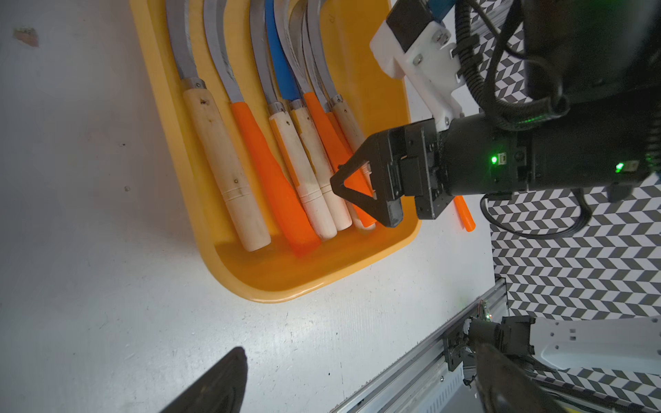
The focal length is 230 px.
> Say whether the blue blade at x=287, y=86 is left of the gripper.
Yes.
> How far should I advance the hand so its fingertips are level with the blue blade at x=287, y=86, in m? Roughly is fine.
Looks like 0.21 meters.
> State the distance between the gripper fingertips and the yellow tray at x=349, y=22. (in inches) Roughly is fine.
Distance is 14 inches.
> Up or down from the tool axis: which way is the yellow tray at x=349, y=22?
To aim directly at the yellow tray at x=349, y=22, the end effector must shift, in its own frame, up.
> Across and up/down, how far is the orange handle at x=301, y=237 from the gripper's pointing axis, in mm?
It's 42 millimeters to the left and 34 millimeters down.
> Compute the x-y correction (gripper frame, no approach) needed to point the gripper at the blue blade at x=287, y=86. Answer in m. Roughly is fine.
To line the gripper up with the blue blade at x=287, y=86 in its own frame, it should move 0.06 meters to the left and 0.09 meters up.
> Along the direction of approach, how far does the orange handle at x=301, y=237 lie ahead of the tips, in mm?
135 millimeters in the pointing direction.
